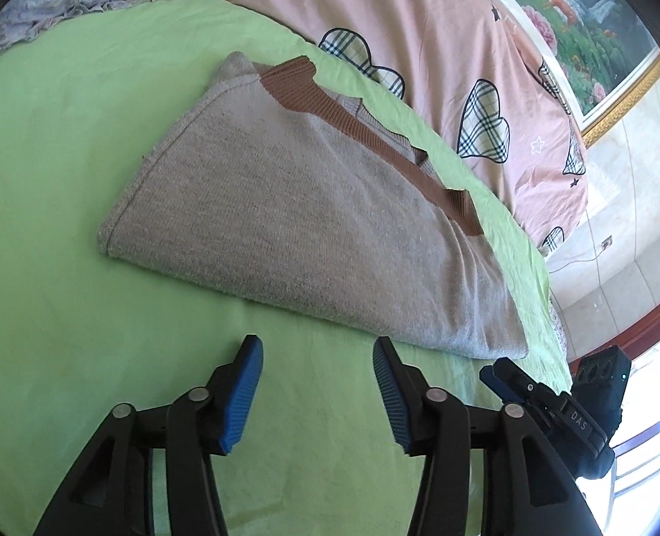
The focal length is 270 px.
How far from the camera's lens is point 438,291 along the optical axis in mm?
231

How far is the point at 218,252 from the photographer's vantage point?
12.4 centimetres

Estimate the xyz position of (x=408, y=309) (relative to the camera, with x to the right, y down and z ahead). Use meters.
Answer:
(0.057, 0.030, 0.193)

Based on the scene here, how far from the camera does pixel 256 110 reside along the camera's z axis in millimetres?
189

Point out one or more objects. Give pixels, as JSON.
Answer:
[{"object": "green sheet", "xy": [57, 284]}, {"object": "beige knit sweater", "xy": [306, 222]}, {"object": "brown ribbed hem band", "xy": [368, 133]}]

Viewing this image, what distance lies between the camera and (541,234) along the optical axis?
0.717m

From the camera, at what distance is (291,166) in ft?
0.580

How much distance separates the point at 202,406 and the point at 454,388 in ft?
0.760

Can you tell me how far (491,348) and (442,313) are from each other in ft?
0.373

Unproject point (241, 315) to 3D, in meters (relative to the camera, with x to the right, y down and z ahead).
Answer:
(-0.042, 0.022, 0.123)

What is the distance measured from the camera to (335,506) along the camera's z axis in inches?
3.95

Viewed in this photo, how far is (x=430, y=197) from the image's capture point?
0.348 m

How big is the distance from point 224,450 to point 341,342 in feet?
0.315

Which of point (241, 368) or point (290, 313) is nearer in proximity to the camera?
point (241, 368)

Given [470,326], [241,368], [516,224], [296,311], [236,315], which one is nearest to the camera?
[241,368]

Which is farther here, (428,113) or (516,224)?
(516,224)

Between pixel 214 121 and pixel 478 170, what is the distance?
640 mm

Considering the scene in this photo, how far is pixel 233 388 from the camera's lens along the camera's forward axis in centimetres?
7.9
